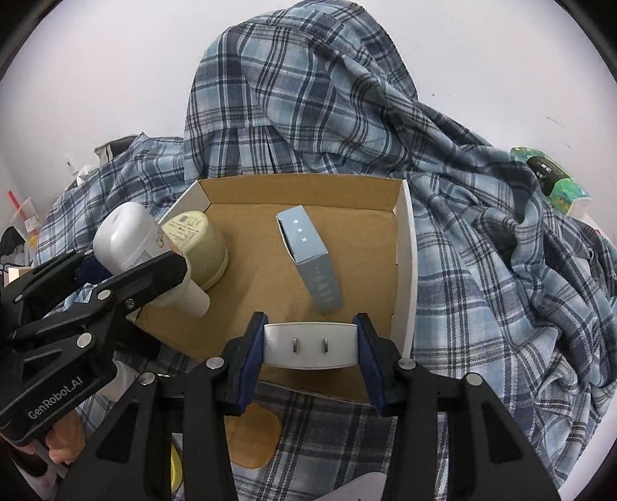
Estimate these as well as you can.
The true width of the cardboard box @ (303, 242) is 1.8 cm.
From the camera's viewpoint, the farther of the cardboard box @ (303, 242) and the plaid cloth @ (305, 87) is the plaid cloth.
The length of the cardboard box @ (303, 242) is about 7.7 cm.
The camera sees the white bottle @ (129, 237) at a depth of 9.1 cm.
